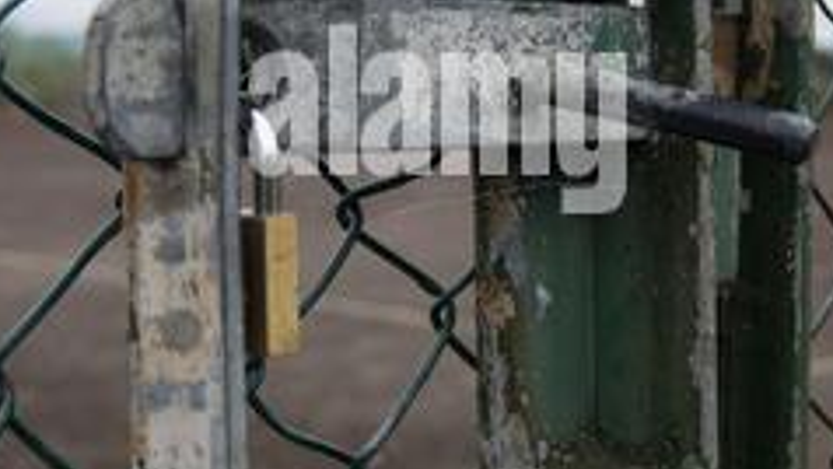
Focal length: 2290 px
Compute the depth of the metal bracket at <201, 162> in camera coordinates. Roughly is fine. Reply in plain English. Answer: The camera is separated from the metal bracket at <201, 162> by 61 cm.
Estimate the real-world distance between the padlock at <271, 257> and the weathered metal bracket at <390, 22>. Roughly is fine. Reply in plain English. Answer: Between the padlock at <271, 257> and the weathered metal bracket at <390, 22>, the distance is 8 cm.
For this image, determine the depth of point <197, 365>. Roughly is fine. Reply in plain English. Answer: The range from the camera to point <197, 365> is 62 cm.
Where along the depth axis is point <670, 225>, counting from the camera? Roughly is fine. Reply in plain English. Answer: The camera is separated from point <670, 225> by 75 cm.
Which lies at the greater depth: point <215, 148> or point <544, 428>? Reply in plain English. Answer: From the camera's viewpoint, the farther of point <215, 148> and point <544, 428> is point <544, 428>.
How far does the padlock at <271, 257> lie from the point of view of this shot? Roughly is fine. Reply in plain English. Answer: The distance between the camera and the padlock at <271, 257> comes out to 63 cm.
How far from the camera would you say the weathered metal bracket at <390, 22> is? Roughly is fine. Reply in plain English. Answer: The distance from the camera to the weathered metal bracket at <390, 22> is 67 cm.
